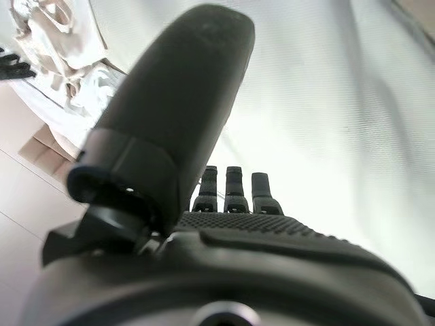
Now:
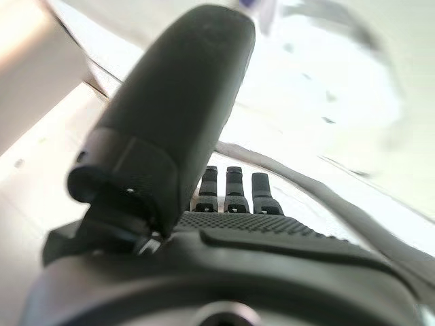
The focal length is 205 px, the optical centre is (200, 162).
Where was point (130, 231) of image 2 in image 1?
on the gripper
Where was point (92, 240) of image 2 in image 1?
on the gripper
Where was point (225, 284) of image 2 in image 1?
on the gripper
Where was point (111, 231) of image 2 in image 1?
on the gripper
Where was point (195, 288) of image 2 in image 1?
on the gripper
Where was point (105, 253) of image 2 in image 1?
on the gripper
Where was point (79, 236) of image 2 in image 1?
on the gripper
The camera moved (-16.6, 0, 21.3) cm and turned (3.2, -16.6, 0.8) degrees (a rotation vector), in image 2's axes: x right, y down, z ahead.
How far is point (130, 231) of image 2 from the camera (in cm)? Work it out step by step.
Same point in image 1: it moves with the camera, so can't triangulate
Depth ≈ 5.2 cm
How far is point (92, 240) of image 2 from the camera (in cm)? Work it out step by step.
Same point in image 1: it moves with the camera, so can't triangulate
Depth ≈ 5.3 cm
